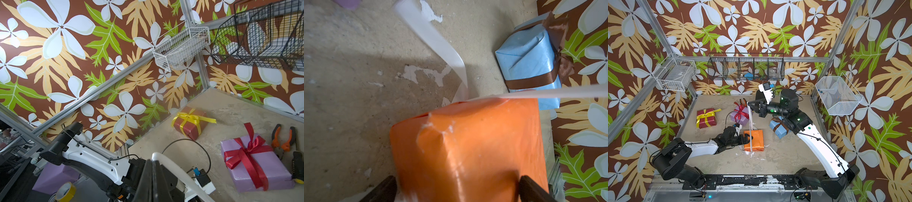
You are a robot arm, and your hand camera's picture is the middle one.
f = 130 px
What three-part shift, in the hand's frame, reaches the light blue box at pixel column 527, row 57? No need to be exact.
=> Using the gripper's own axes, the move from the fingertips to the light blue box at pixel column 527, row 57 is 11 centimeters to the right, 7 centimeters up and 15 centimeters forward.
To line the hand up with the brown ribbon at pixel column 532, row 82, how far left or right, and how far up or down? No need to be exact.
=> To line the gripper up with the brown ribbon at pixel column 532, row 82, it should move 13 centimeters to the right and 3 centimeters up.
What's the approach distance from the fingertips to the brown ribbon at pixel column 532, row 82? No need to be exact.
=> The fingertips would come level with the brown ribbon at pixel column 532, row 82 after a forward move of 16 centimeters.
